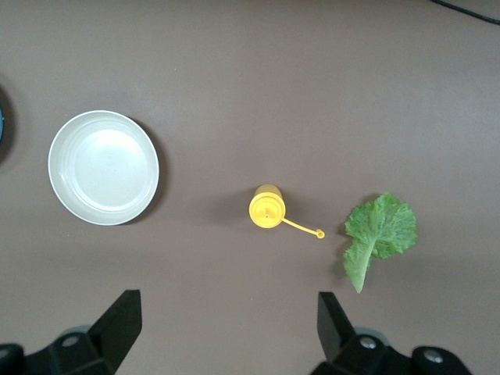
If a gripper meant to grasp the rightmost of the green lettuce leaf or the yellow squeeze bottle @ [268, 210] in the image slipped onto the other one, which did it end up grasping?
The yellow squeeze bottle.
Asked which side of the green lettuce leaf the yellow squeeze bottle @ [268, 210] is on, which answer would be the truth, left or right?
Left.
